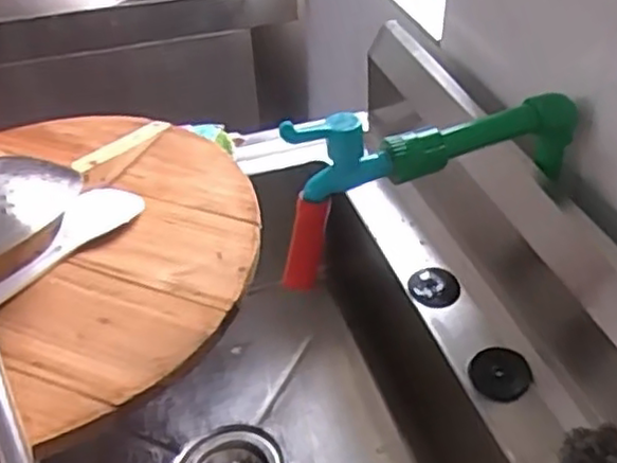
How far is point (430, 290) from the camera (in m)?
0.742
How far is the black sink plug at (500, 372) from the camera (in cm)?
65.0
